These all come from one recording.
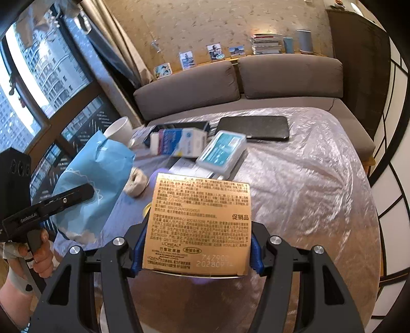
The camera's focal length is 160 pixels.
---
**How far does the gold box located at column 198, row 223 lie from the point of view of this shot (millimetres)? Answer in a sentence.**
It's about 80 mm away.

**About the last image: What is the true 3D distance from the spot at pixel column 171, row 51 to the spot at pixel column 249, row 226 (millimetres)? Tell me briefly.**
Approximately 1613 mm.

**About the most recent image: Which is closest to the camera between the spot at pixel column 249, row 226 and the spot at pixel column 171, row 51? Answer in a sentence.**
The spot at pixel column 249, row 226 is nearer the lens.

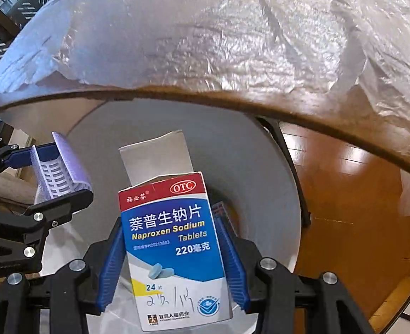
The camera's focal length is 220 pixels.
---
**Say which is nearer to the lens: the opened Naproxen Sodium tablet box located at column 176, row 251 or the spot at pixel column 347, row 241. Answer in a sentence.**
The opened Naproxen Sodium tablet box located at column 176, row 251 is closest.

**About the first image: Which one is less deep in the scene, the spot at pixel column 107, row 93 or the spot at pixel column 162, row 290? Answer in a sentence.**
It's the spot at pixel column 162, row 290.

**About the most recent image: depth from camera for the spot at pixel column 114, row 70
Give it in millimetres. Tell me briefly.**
Around 134 mm.

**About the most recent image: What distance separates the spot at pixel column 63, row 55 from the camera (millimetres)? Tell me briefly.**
157 mm or so.

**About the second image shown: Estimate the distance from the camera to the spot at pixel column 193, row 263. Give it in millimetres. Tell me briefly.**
Roughly 93 mm from the viewpoint.

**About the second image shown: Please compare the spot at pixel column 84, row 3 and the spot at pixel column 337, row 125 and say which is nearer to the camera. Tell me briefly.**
Closer: the spot at pixel column 337, row 125

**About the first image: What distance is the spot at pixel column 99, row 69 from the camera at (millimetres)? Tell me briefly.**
Close to 996 mm.

